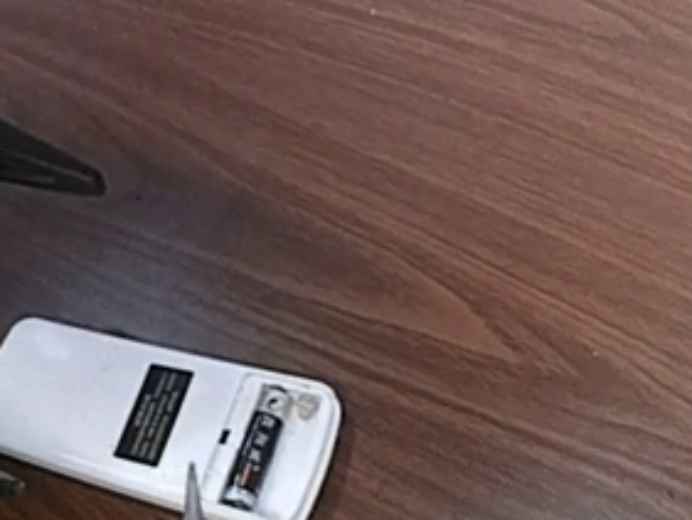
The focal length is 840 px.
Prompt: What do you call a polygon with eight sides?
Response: An octagon

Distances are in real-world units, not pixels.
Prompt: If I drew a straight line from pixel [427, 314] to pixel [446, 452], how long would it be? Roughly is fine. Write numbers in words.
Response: Six centimetres

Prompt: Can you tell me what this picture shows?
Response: A white remote control lies face down on a brown wood-grain surface with its battery compartment open and a battery inside, while dark and grey pointed tips poke in from the left and bottom edges.

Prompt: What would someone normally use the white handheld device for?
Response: It is normally used to control an appliance from a distance.

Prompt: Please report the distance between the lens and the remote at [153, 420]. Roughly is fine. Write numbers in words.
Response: Twenty-eight centimetres

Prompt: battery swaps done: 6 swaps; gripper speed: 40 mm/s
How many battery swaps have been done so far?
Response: 6 swaps

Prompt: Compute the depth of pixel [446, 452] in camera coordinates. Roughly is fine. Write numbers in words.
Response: Twenty-eight centimetres

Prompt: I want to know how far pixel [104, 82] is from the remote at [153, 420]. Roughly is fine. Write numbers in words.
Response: Twenty-one centimetres

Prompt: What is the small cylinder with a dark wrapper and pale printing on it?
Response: It is a battery.

